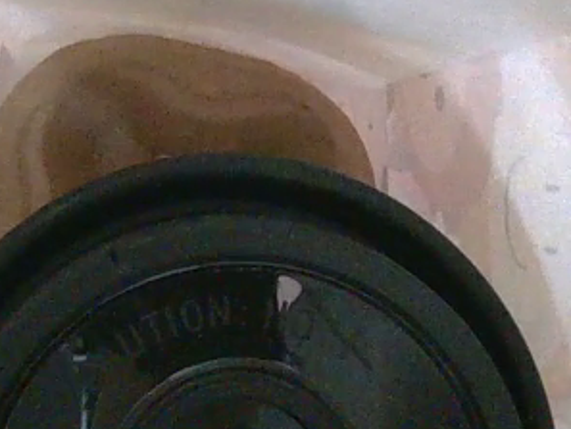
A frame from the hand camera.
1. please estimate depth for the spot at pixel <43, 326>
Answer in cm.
Estimated at 7.6 centimeters.
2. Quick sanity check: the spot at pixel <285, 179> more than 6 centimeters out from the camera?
yes
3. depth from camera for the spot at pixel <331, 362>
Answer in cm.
8.0 centimeters from the camera.
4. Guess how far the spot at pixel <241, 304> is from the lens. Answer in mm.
The camera is 79 millimeters from the spot at pixel <241, 304>.
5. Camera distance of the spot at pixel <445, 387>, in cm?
That's 8.2 centimeters.
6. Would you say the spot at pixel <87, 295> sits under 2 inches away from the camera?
no
